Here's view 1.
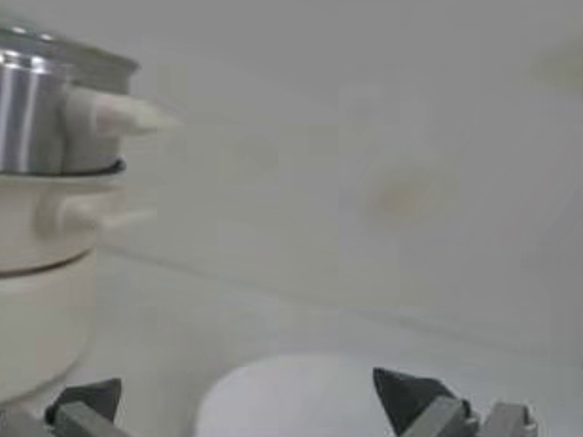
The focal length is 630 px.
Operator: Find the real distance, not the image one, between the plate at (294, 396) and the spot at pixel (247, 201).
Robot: 30.8 cm
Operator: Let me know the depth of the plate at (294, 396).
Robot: 45.4 cm
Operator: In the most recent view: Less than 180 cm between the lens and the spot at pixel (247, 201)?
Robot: yes
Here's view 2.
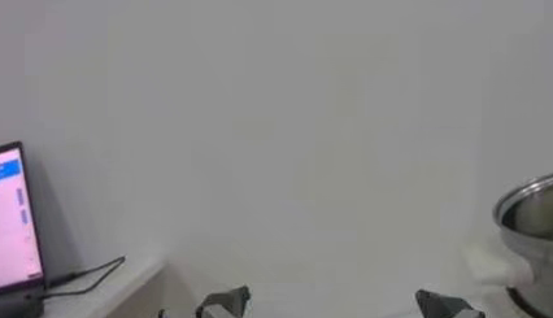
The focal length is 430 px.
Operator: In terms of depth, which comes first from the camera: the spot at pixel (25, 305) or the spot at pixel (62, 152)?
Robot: the spot at pixel (25, 305)
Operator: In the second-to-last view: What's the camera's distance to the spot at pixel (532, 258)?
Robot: 72.3 cm
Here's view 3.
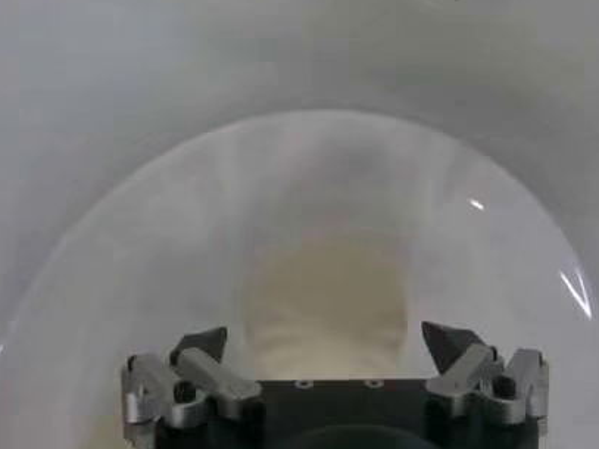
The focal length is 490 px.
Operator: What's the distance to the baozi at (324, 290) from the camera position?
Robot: 24.6 cm
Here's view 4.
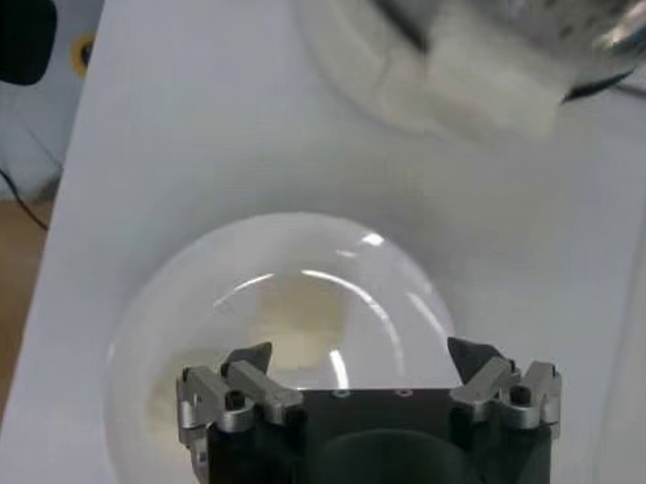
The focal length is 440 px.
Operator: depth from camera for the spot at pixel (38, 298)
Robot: 35.6 cm
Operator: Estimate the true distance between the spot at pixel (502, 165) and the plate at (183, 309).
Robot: 33.9 cm
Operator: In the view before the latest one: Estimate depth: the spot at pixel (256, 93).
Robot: 24.2 cm
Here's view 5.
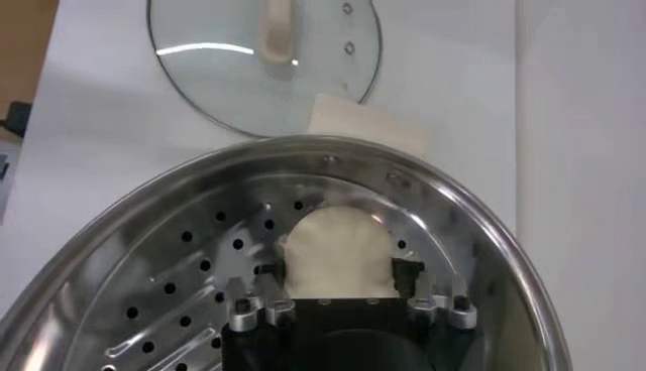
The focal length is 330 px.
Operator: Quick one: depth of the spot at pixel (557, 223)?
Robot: 42.1 cm
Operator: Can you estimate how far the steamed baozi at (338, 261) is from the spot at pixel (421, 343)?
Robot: 8.8 cm
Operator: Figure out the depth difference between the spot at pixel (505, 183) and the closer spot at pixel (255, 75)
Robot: 6.6 cm
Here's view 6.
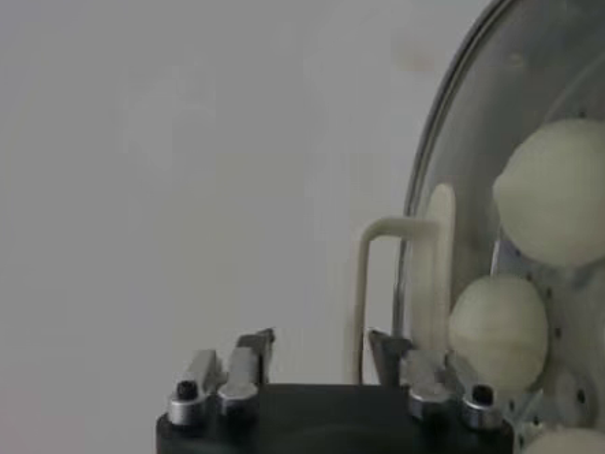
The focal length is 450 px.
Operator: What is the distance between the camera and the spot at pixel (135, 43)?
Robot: 55.0 cm
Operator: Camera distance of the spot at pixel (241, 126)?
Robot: 54.1 cm
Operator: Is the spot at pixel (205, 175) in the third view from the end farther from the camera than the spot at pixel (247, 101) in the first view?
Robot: no
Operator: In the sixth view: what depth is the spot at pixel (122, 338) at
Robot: 49.4 cm
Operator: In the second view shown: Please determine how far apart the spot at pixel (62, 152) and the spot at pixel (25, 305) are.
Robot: 28.2 cm
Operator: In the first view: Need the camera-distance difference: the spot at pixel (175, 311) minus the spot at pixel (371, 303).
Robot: -13.9 cm
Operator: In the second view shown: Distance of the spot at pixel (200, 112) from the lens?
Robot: 70.4 cm
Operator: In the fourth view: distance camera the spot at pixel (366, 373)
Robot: 40.6 cm
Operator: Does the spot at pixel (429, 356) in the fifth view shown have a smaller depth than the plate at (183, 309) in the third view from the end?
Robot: yes
